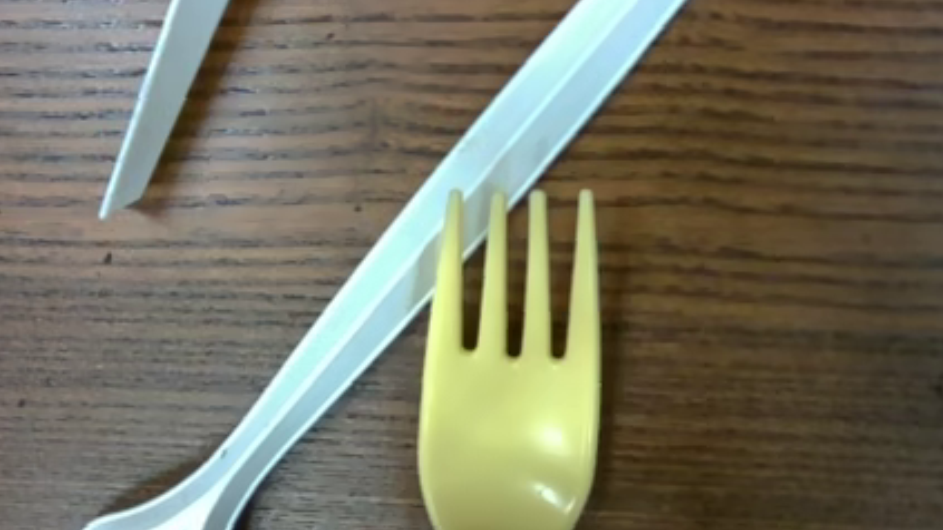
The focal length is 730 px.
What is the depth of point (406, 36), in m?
0.10
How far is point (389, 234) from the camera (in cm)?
10.1
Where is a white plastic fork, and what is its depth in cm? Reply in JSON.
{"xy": [351, 324], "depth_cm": 10.6}
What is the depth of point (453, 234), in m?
0.10
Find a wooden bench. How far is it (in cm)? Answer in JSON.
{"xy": [941, 401], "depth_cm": 10.3}
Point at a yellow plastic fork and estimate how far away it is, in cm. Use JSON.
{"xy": [507, 435], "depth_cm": 9.8}
